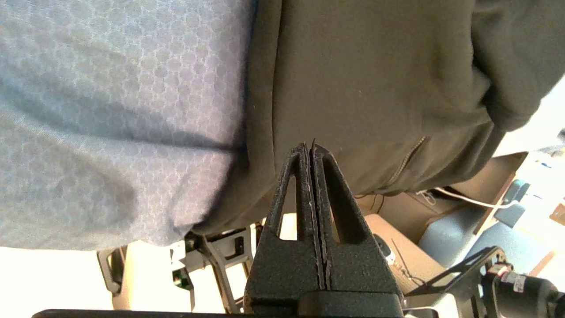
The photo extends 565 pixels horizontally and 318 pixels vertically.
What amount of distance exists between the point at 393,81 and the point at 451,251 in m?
1.420

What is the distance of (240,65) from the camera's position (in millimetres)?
162

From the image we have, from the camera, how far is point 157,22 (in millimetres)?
129

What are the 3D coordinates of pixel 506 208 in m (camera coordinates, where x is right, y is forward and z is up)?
(1.000, 1.276, -0.206)

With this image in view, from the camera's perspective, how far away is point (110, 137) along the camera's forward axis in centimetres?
14.6

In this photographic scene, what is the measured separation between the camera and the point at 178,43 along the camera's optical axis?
0.453 ft

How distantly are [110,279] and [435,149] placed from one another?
69.3cm

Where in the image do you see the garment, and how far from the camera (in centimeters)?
[374,88], 20.2 centimeters

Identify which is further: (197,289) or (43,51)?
(197,289)

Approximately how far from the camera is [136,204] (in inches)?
6.04

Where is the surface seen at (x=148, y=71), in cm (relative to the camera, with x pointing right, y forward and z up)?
(-6.5, 13.8, 4.4)

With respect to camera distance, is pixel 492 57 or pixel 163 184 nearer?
pixel 163 184

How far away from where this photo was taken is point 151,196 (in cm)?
15.6

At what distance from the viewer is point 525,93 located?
0.255m

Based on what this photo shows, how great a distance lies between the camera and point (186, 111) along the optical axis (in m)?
0.159

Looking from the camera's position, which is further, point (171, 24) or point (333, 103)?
point (333, 103)

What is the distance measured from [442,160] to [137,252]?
1.969 ft

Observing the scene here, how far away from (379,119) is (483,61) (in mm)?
102
